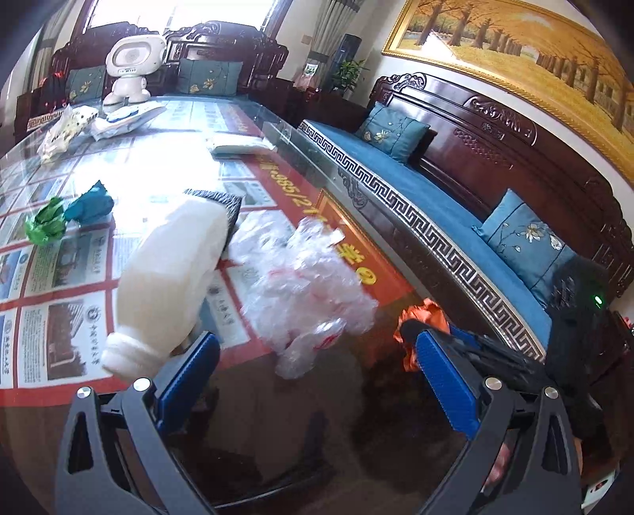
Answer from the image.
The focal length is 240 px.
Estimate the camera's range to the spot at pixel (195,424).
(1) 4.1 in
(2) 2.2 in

(1)

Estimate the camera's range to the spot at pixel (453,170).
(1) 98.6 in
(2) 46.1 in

(2)

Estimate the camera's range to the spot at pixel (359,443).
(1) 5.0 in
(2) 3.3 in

(1)

